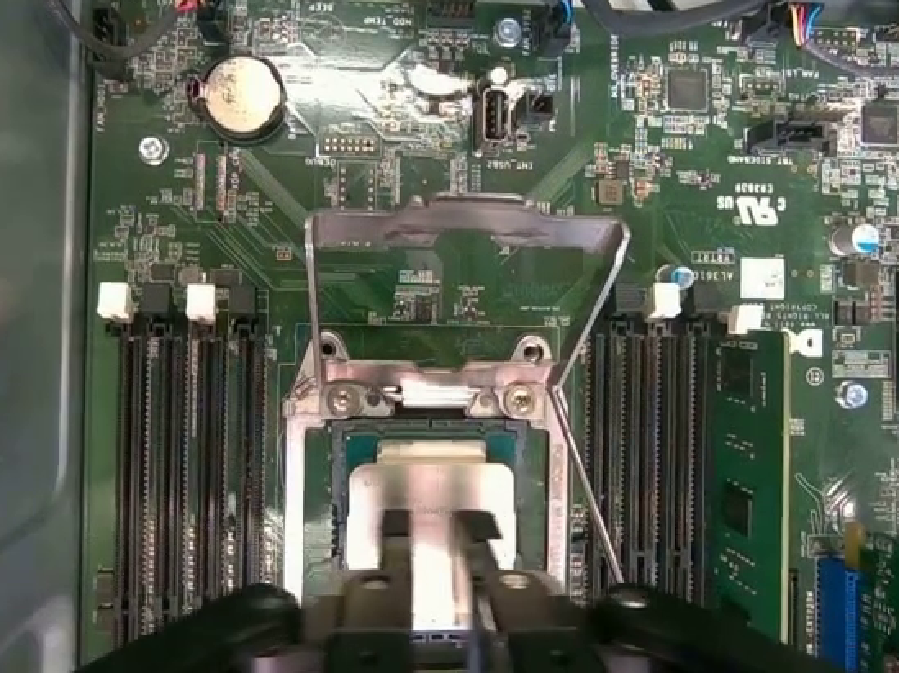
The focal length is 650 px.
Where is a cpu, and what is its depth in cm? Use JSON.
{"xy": [423, 482], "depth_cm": 16.8}
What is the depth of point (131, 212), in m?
0.173
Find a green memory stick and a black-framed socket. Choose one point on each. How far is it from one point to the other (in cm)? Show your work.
Green memory stick: at (744, 478), depth: about 16.2 cm
Black-framed socket: at (339, 498), depth: about 17.0 cm
Offset across the image: about 10.3 cm
Depth offset = 17.0 - 16.2 = 0.8 cm
Distance = sqrt(offset across the image^2 + depth offset^2) = sqrt(10.3^2 + 0.8^2) = 10.3 cm
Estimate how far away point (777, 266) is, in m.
0.184
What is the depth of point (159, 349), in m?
0.169
